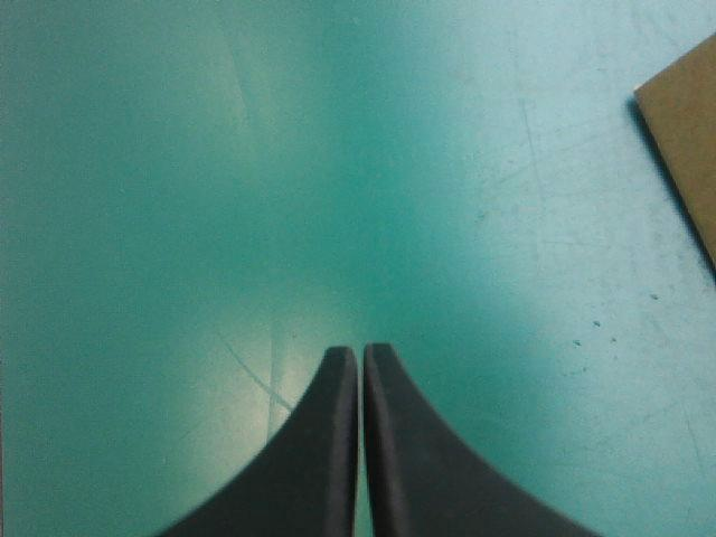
1. Where along the depth axis is the box seen at x=685, y=147, counting from the camera in mm?
260
2. What's the z-distance of point x=37, y=109 from the camera in mm?
385
3. Please tell me the depth of point x=386, y=77 as seen from the camera. Measure in mm.
322
4. How far away from the viewer does point x=145, y=273 sit in mm?
349
5. Please give distance of point x=495, y=505 from the box seen at x=685, y=147. Measure in mm.
252
6. From this vantage point, how far off is point x=94, y=418 in mm?
346
